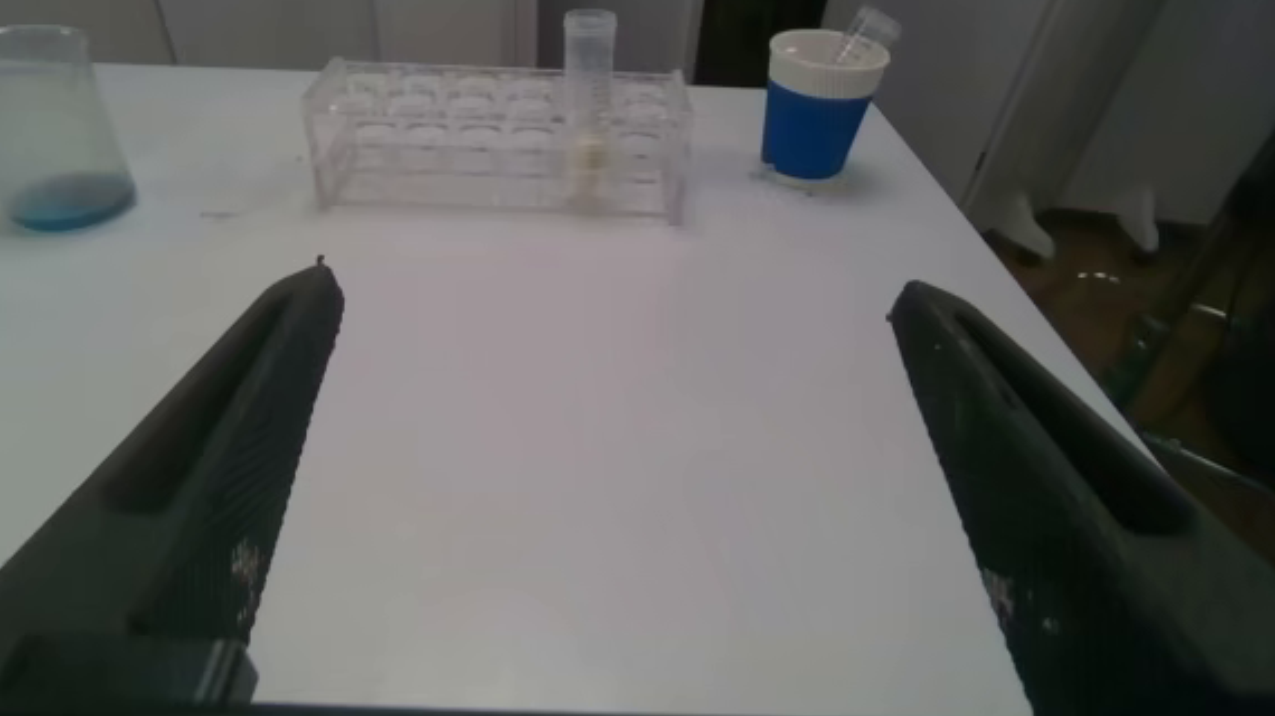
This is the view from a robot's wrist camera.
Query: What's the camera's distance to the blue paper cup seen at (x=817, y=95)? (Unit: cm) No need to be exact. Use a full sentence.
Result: Seen from the camera, the blue paper cup seen at (x=817, y=95) lies at a depth of 47 cm.
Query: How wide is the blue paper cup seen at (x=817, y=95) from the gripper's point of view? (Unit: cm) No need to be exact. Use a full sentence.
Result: To fit around the blue paper cup seen at (x=817, y=95), the fingers should spread 6 cm.
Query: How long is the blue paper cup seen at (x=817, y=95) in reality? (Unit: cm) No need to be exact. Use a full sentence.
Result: Physically, the blue paper cup seen at (x=817, y=95) is about 10 cm in length.
